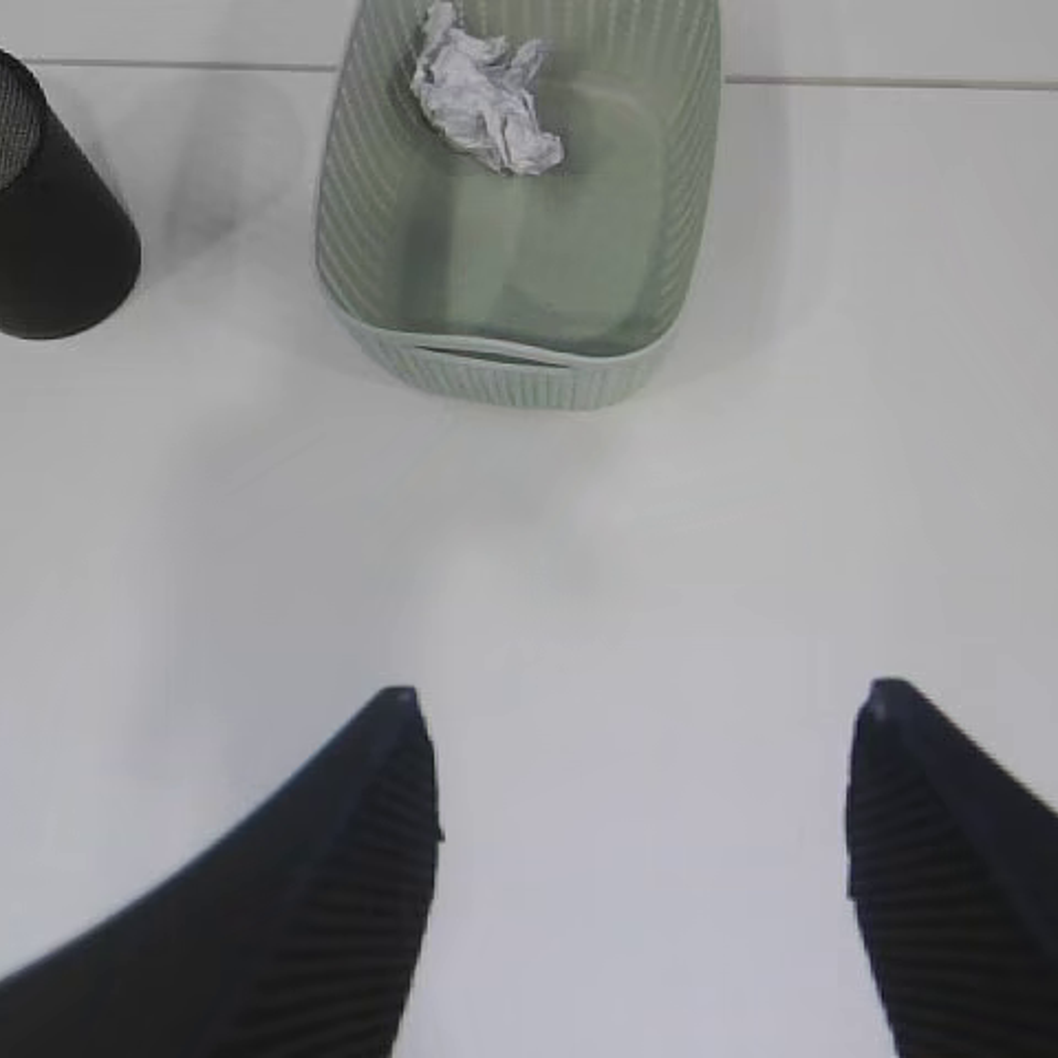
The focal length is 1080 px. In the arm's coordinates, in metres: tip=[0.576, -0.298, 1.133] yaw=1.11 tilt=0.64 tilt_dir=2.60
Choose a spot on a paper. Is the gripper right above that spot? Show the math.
Paper: at (474, 89)
Where the gripper would land: (572, 716)
Offset right in the picture: about -0.046 m
Offset up in the picture: about 0.277 m
Picture right, in the arm's axes = (cos(yaw), sin(yaw)) = (cos(1.11), sin(1.11)) = (0.445, 0.896)
Picture up, in the arm's axes = (-sin(yaw), cos(yaw)) = (-0.896, 0.445)
Move = offset right * picture right + offset up * picture up = -0.046 * (0.445, 0.896) + 0.277 * (-0.896, 0.445) = (-0.269, 0.082) m
Goal = tip + move = (0.576, -0.298) + (-0.269, 0.082) = (0.307, -0.216) m
Length of the move = sqrt((-0.269)^2 + 0.082^2) = 0.281 m
Lined up (within 0.02 m)? 0.281 >= 0.02, so no
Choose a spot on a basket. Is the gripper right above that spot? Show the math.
Basket: at (527, 292)
Where the gripper would land: (572, 716)
Offset right in the picture: about -0.022 m
Offset up in the picture: about 0.200 m
Picture right, in the arm's axes = (cos(yaw), sin(yaw)) = (cos(1.11), sin(1.11)) = (0.445, 0.896)
Picture up, in the arm's axes = (-sin(yaw), cos(yaw)) = (-0.896, 0.445)
Move = offset right * picture right + offset up * picture up = -0.022 * (0.445, 0.896) + 0.200 * (-0.896, 0.445) = (-0.189, 0.069) m
Goal = tip + move = (0.576, -0.298) + (-0.189, 0.069) = (0.387, -0.229) m
Length of the move = sqrt((-0.189)^2 + 0.069^2) = 0.201 m
Lined up (within 0.02 m)? 0.201 >= 0.02, so no
